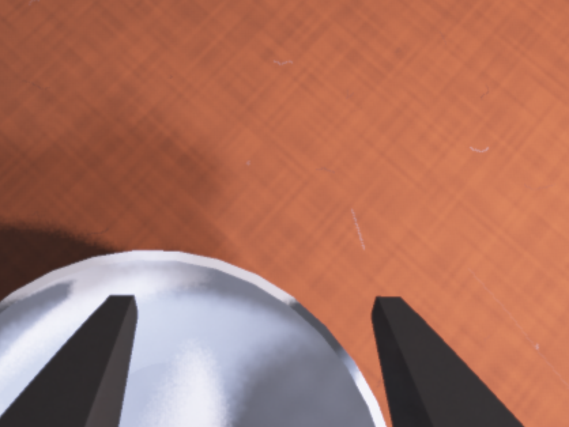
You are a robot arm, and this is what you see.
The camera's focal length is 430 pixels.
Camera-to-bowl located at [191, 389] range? 7.4 in.
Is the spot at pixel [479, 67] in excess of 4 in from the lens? Yep.
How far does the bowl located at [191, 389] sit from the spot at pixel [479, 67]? 8.0 in.
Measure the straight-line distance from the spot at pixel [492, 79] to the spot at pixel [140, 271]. 7.4 in.
